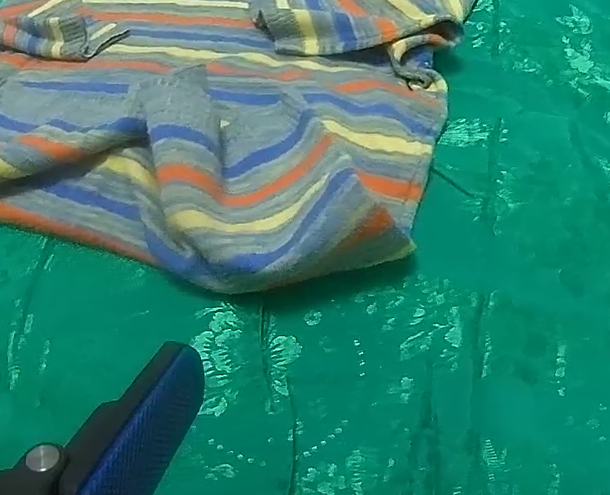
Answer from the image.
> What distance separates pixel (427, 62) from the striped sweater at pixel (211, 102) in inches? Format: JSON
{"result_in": 6.1}
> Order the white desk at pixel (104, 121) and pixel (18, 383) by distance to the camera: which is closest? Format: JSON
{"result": null}
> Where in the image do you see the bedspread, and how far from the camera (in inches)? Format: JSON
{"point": [577, 169], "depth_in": 11.1}
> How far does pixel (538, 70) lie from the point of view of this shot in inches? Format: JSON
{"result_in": 13.4}
